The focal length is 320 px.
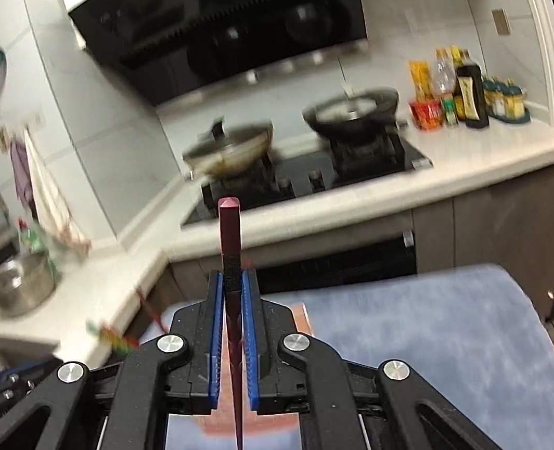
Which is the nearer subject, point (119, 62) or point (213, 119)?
point (119, 62)

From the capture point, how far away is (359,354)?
433mm

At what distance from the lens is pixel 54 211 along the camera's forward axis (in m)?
0.780

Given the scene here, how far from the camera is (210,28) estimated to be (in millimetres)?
907

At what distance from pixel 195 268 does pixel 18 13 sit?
3.138 feet

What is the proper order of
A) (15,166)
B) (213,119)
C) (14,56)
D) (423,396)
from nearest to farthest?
(423,396) → (14,56) → (15,166) → (213,119)

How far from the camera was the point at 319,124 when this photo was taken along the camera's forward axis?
93.7cm

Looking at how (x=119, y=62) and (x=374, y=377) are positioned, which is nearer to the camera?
(x=374, y=377)

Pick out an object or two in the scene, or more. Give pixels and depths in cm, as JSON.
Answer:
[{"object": "dark red chopstick", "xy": [229, 247], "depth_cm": 11.1}]

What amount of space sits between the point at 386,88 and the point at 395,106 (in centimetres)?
33.4

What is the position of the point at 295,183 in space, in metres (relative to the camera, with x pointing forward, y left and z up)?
(0.990, -0.057, 0.127)

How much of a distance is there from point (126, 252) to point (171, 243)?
157 millimetres

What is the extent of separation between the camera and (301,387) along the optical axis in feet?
0.240

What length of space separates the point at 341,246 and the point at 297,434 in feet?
1.784

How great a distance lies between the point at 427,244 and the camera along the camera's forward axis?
812 mm

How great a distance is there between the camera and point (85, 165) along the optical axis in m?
0.792

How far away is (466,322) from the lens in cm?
40.2

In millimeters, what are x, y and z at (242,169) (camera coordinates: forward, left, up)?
(1004, 109, 174)
